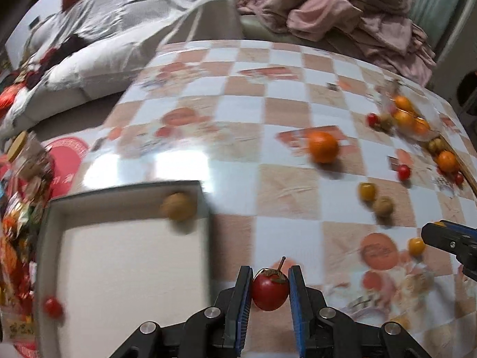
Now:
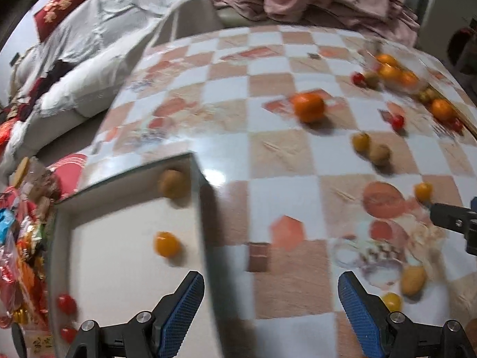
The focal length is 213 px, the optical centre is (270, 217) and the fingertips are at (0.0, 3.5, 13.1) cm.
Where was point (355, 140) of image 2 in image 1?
[362, 188]
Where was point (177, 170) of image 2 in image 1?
[183, 195]
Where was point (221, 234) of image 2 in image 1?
[220, 269]
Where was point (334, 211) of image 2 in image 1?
[333, 258]
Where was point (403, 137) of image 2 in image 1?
[406, 189]
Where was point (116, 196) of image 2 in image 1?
[116, 205]
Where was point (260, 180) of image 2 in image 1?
[266, 217]
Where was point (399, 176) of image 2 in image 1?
[397, 228]
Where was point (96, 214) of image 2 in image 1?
[92, 220]
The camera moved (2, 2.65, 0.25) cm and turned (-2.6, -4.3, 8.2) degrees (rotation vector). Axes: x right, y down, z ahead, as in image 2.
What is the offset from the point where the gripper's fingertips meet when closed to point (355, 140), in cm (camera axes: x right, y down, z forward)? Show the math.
Match in image 1: (362, 188)
Lens distortion: too large to triangulate
Estimated depth ≈ 20.1 cm
Right of the camera ≈ 8.8 cm
Down from the camera ≈ -8.1 cm
From the fingertips = (right, down, depth) - fingertips = (8.8, -8.1, 20.1) - (0.0, 3.5, 13.1) = (8.8, -11.6, 7.0) cm
Would the fingertips close on that exact spot? no
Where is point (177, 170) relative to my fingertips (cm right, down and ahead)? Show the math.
Match in image 1: (183, 195)
Lens distortion: too large to triangulate
Estimated depth ≈ 18.7 cm
Right of the camera ≈ -8.9 cm
Down from the camera ≈ -4.5 cm
From the fingertips = (right, down, depth) - fingertips = (-8.9, -4.5, 18.7) - (0.0, 3.5, 13.1) = (-8.9, -8.0, 5.6) cm
Would the fingertips close on that exact spot? no
